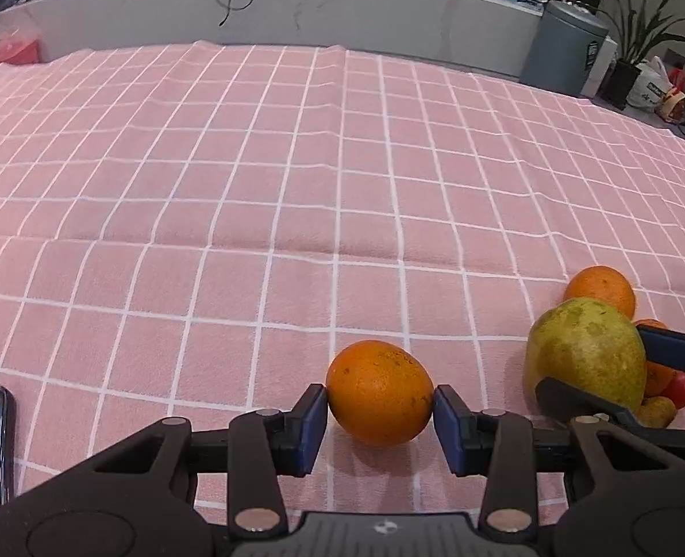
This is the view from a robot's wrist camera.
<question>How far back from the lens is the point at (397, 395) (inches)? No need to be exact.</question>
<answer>6in.</answer>
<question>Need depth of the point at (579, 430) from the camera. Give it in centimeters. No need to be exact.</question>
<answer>8cm.</answer>
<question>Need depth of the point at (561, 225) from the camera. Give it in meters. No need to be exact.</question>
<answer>0.30m.</answer>
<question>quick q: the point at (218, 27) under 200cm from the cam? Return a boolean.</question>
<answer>True</answer>
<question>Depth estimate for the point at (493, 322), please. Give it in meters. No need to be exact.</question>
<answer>0.24m.</answer>
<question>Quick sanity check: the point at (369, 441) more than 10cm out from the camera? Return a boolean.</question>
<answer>True</answer>
